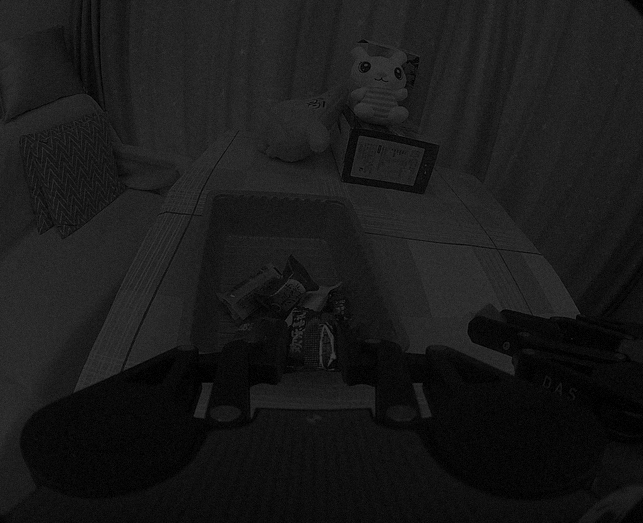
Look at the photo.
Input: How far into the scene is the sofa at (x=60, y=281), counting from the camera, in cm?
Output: 67.7
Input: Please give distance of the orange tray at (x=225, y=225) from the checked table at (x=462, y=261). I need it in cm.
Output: 40.8
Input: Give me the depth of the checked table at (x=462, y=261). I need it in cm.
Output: 49.5
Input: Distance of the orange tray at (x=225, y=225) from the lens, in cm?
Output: 43.2
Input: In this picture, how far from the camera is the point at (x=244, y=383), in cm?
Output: 7.4
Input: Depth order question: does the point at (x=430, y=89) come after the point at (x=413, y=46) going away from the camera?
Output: yes
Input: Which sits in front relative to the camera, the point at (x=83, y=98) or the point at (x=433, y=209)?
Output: point at (x=433, y=209)
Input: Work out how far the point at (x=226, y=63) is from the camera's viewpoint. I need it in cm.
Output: 87.2
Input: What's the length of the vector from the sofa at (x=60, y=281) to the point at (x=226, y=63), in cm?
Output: 91.3
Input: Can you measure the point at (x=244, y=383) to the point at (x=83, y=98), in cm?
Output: 145.9
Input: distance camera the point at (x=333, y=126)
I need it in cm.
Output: 77.6
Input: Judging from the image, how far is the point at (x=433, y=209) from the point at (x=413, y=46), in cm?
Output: 48.7
